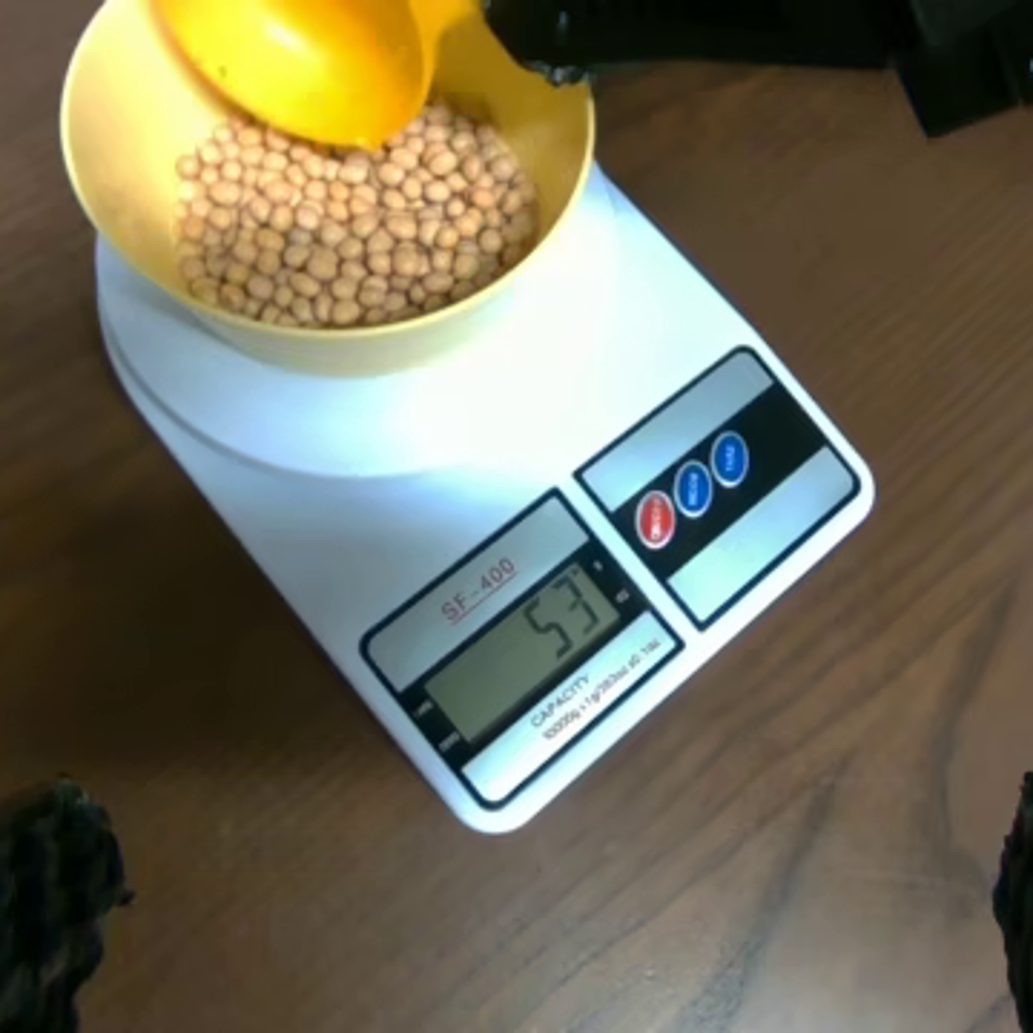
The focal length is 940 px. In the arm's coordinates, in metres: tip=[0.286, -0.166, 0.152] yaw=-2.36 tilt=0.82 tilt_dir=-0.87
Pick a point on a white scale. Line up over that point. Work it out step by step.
White scale: pixel (532, 512)
Spot straight below the gripper: (505, 860)
Offset right in the picture ≈ 0.003 m
Offset up in the picture ≈ 0.088 m
Picture right, in the arm's axes = (cos(yaw), sin(yaw)) = (cos(-2.36), sin(-2.36)) = (-0.710, -0.704)
Picture up, in the arm's axes = (-sin(yaw), cos(yaw)) = (0.704, -0.710)
Move = offset right × picture right + offset up × picture up = 0.003 × (-0.710, -0.704) + 0.088 × (0.704, -0.710) = (0.060, -0.065) m
New position = tip + move = (0.286, -0.166) + (0.060, -0.065) = (0.346, -0.231) m
Length of the move = √(0.060² + (-0.065)²) = 0.088 m
Lined up to begin with (within 0.02 m)? 0.088 ≥ 0.02, so no
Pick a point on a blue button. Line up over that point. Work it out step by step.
Blue button: pixel (727, 446)
Spot straight below the gripper: (505, 860)
Offset right in the picture ≈ 0.059 m
Offset up in the picture ≈ 0.112 m
Picture right, in the arm's axes = (cos(yaw), sin(yaw)) = (cos(-2.36), sin(-2.36)) = (-0.710, -0.704)
Picture up, in the arm's axes = (-sin(yaw), cos(yaw)) = (0.704, -0.710)
Move = offset right × picture right + offset up × picture up = 0.059 × (-0.710, -0.704) + 0.112 × (0.704, -0.710) = (0.037, -0.121) m
New position = tip + move = (0.286, -0.166) + (0.037, -0.121) = (0.323, -0.287) m
Length of the move = √(0.037² + (-0.121)²) = 0.127 m
Lined up to begin with (within 0.02 m)? 0.127 ≥ 0.02, so no
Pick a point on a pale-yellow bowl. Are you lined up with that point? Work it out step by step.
Pale-yellow bowl: pixel (142, 110)
Spot straight below the gripper: (505, 860)
Offset right in the picture ≈ -0.099 m
Offset up in the picture ≈ 0.171 m
Picture right, in the arm's axes = (cos(yaw), sin(yaw)) = (cos(-2.36), sin(-2.36)) = (-0.710, -0.704)
Picture up, in the arm's axes = (-sin(yaw), cos(yaw)) = (0.704, -0.710)
Move = offset right × picture right + offset up × picture up = -0.099 × (-0.710, -0.704) + 0.171 × (0.704, -0.710) = (0.191, -0.052) m
New position = tip + move = (0.286, -0.166) + (0.191, -0.052) = (0.477, -0.218) m
Length of the move = √(0.191² + (-0.052)²) = 0.198 m
Lined up (within 0.02 m)? 0.198 ≥ 0.02, so no
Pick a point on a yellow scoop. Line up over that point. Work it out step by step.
Yellow scoop: pixel (319, 61)
Spot straight below the gripper: (505, 860)
Offset right in the picture ≈ -0.054 m
Offset up in the picture ≈ 0.179 m
Picture right, in the arm's axes = (cos(yaw), sin(yaw)) = (cos(-2.36), sin(-2.36)) = (-0.710, -0.704)
Picture up, in the arm's axes = (-sin(yaw), cos(yaw)) = (0.704, -0.710)
Move = offset right × picture right + offset up × picture up = -0.054 × (-0.710, -0.704) + 0.179 × (0.704, -0.710) = (0.164, -0.089) m
New position = tip + move = (0.286, -0.166) + (0.164, -0.089) = (0.450, -0.255) m
Length of the move = √(0.164² + (-0.089)²) = 0.187 m
Lined up to begin with (within 0.02 m)? 0.187 ≥ 0.02, so no
